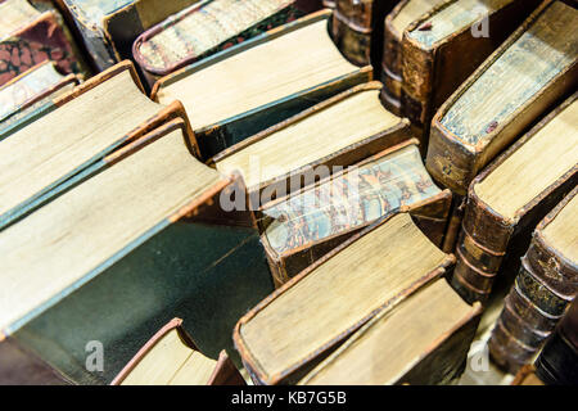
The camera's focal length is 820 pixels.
Input: How far back from the lens is the leather bound book at x=337, y=298?
Output: 16.8 inches.
Input: Looking at this photo, what's the depth of the worn leather cover at x=269, y=111?
Output: 19.2 inches.
